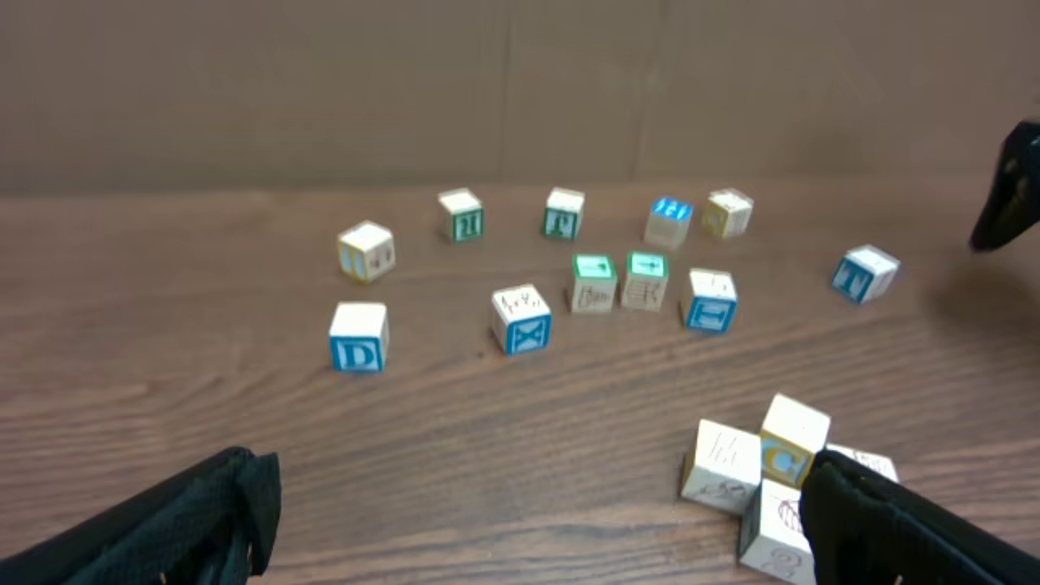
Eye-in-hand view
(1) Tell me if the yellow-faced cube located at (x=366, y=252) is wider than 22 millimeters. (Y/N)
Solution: Y
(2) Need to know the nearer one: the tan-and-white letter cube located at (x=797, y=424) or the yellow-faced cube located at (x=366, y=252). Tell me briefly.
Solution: Pretty sure it's the tan-and-white letter cube.
